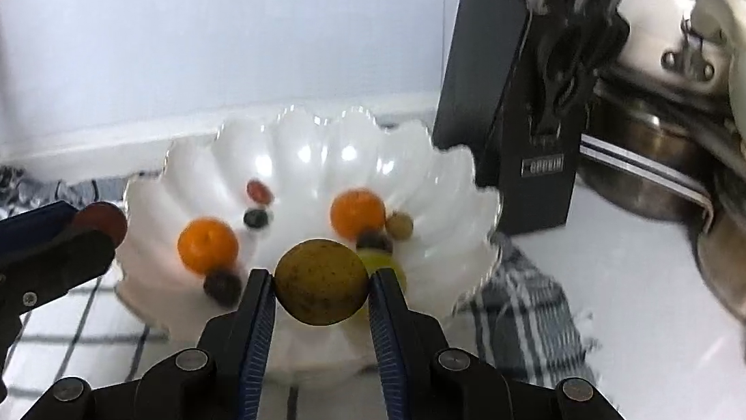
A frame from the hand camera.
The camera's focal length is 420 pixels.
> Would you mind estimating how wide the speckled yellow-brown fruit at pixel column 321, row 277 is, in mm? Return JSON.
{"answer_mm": 26}
